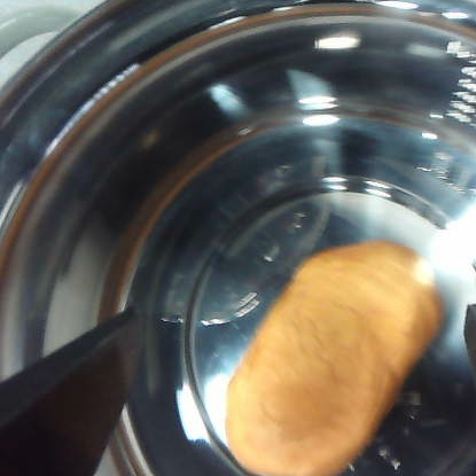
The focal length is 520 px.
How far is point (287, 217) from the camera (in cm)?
23.5
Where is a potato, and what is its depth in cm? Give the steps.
Pixel: (333, 352)
Edges: (263, 320), (395, 400)
Size in the image = √((395 − 263)² + (400 − 320)²) = 154 px
Physical size ≈ 4.7 cm
Depth = focal length × physical size / size in the image = 520 × 4.7 / 154 = 15.9 cm
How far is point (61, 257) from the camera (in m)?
0.19
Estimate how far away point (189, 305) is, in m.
0.23
